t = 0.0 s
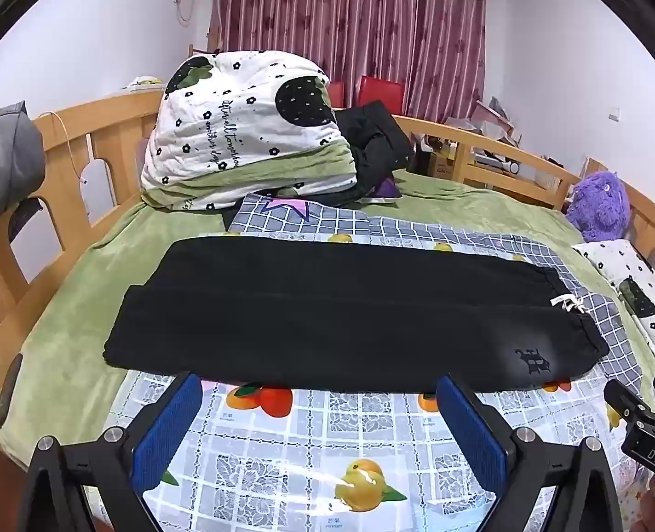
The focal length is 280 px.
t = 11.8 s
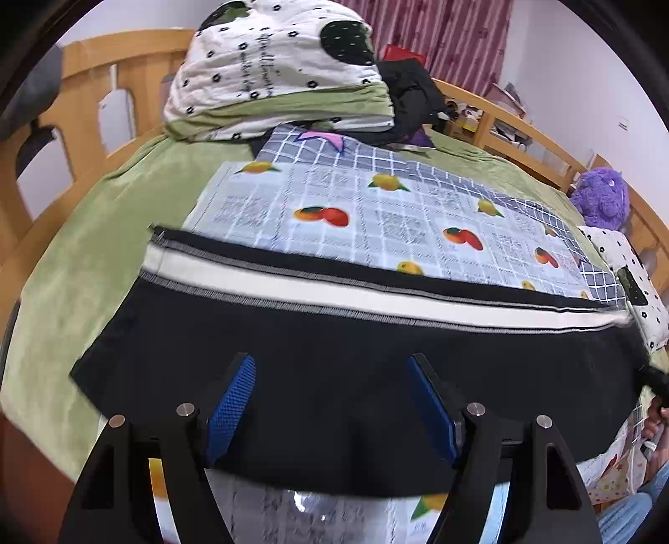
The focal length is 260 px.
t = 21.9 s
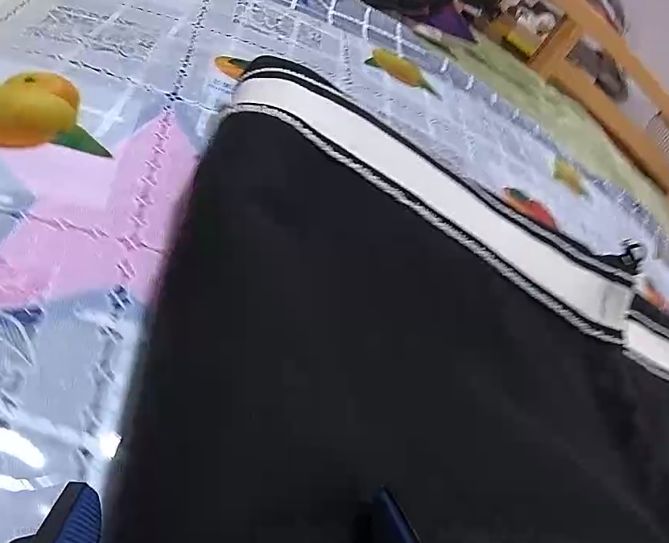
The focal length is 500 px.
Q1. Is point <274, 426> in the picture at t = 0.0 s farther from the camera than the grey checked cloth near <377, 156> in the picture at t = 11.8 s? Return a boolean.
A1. False

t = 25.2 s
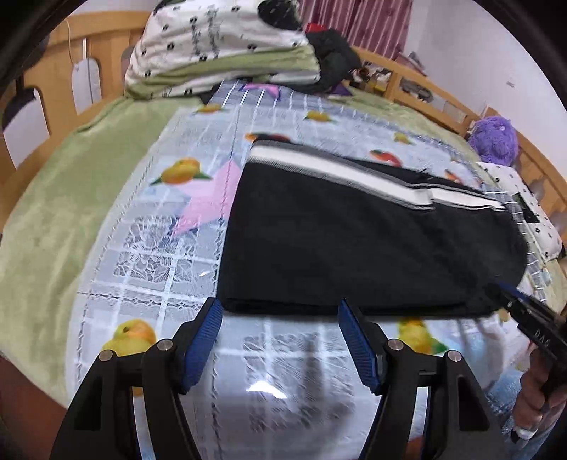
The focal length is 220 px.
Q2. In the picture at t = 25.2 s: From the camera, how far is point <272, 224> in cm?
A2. Approx. 20.4 centimetres.

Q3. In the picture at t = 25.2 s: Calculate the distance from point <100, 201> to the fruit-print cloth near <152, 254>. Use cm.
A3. Approx. 14.0 centimetres.

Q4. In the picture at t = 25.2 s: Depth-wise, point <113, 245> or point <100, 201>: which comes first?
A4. Point <113, 245>.

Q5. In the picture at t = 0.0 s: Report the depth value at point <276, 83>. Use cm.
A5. Approx. 64.4 centimetres.

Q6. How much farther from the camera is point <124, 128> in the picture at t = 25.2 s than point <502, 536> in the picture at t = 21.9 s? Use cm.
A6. 20.2 centimetres.

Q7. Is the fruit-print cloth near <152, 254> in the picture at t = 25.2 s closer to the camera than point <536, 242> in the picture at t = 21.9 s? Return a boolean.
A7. True

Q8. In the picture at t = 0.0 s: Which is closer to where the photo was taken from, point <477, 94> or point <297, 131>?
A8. Point <297, 131>.

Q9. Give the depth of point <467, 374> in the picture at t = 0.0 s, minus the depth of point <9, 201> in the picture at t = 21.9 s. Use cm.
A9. 19.6 centimetres.

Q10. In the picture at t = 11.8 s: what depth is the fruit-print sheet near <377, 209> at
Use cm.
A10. Approx. 40.9 centimetres.

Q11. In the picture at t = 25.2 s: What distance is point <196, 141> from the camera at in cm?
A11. Approx. 32.0 centimetres.

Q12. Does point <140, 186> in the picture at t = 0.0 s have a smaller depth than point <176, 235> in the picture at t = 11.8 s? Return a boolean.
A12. False

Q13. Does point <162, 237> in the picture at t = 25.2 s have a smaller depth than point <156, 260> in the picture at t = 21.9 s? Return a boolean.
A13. False

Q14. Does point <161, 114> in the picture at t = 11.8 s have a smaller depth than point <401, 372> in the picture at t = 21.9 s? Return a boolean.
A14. False

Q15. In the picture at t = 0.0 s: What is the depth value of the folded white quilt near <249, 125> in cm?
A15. Approx. 65.7 centimetres.

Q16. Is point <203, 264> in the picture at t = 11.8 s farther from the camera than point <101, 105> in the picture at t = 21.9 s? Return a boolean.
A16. True

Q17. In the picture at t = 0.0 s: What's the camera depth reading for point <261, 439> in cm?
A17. Approx. 26.6 centimetres.

